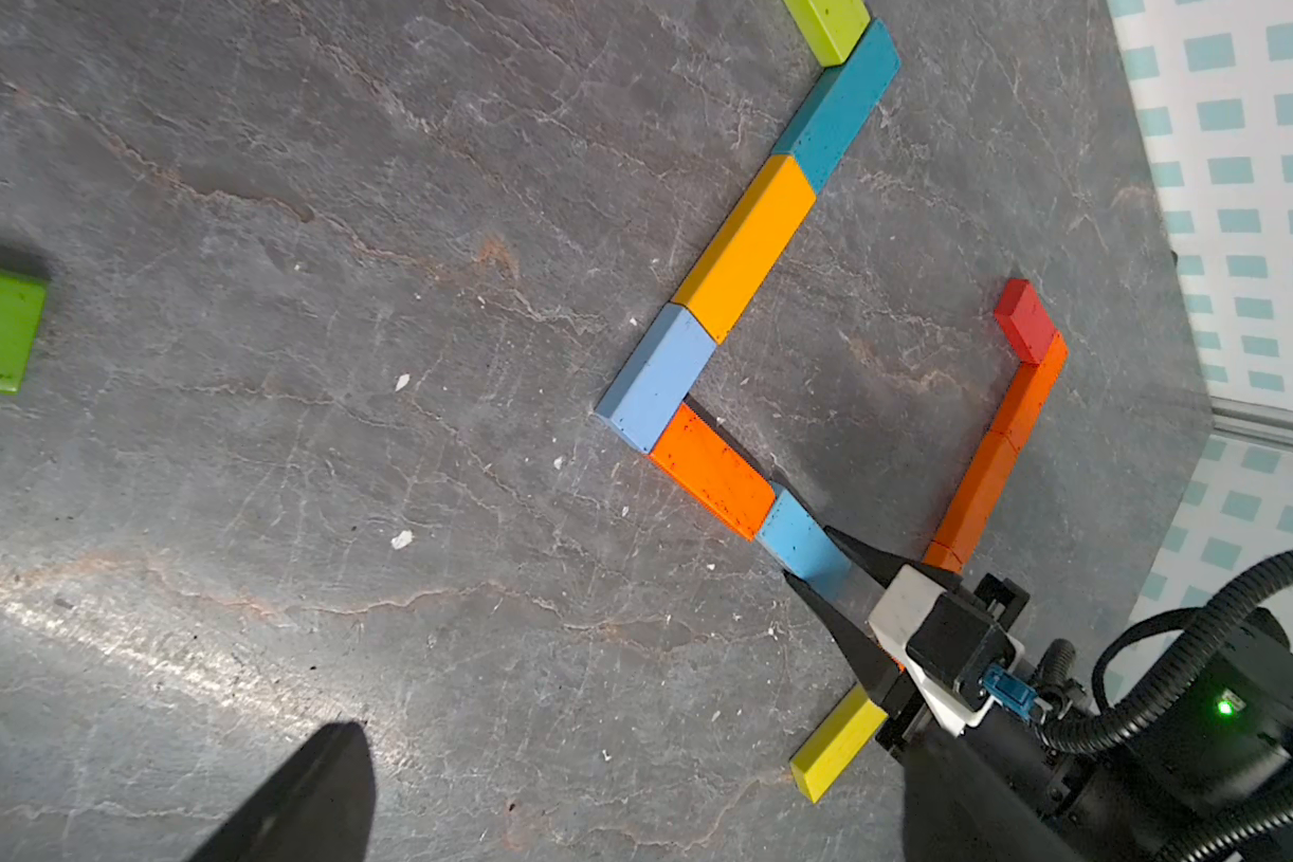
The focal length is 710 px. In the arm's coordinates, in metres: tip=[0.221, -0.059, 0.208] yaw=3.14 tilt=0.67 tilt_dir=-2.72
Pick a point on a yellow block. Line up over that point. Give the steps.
Yellow block: at (739, 259)
Where the gripper would land: (304, 420)
Offset right in the image ≈ 0.193 m
Offset up in the image ≈ 0.045 m
Image right, in the arm's axes = (cos(yaw), sin(yaw)) = (cos(3.14), sin(3.14)) = (-1.000, 0.002)
Image up, in the arm's axes = (-sin(yaw), cos(yaw)) = (-0.002, -1.000)
Move = offset right · image right + offset up · image up = 0.193 · (-1.000, 0.002) + 0.045 · (-0.002, -1.000) = (-0.193, -0.045) m
Goal = tip + move = (0.221, -0.059) + (-0.193, -0.045) = (0.028, -0.104) m
Length of the move = √((-0.193)² + (-0.045)²) = 0.198 m
Lined up to begin with (within 0.02 m)? 0.198 ≥ 0.02, so no
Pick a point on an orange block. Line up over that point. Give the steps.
Orange block: at (689, 453)
Where the gripper would land: (304, 420)
Offset right in the image ≈ 0.165 m
Offset up in the image ≈ -0.040 m
Image right, in the arm's axes = (cos(yaw), sin(yaw)) = (cos(3.14), sin(3.14)) = (-1.000, 0.002)
Image up, in the arm's axes = (-sin(yaw), cos(yaw)) = (-0.002, -1.000)
Move = offset right · image right + offset up · image up = 0.165 · (-1.000, 0.002) + (-0.040) · (-0.002, -1.000) = (-0.165, 0.040) m
Goal = tip + move = (0.221, -0.059) + (-0.165, 0.040) = (0.056, -0.019) m
Length of the move = √((-0.165)² + 0.040²) = 0.170 m
Lined up to begin with (within 0.02 m)? 0.170 ≥ 0.02, so no
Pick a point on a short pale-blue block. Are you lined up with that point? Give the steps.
Short pale-blue block: at (639, 404)
Where the gripper would land: (304, 420)
Offset right in the image ≈ 0.136 m
Offset up in the image ≈ -0.013 m, ignoring height (the point only appears above the landing spot because of the viewpoint)
Image right, in the arm's axes = (cos(yaw), sin(yaw)) = (cos(3.14), sin(3.14)) = (-1.000, 0.002)
Image up, in the arm's axes = (-sin(yaw), cos(yaw)) = (-0.002, -1.000)
Move = offset right · image right + offset up · image up = 0.136 · (-1.000, 0.002) + (-0.013) · (-0.002, -1.000) = (-0.136, 0.013) m
Goal = tip + move = (0.221, -0.059) + (-0.136, 0.013) = (0.085, -0.046) m
Length of the move = √((-0.136)² + 0.013²) = 0.137 m
Lined up (within 0.02 m)? 0.137 ≥ 0.02, so no
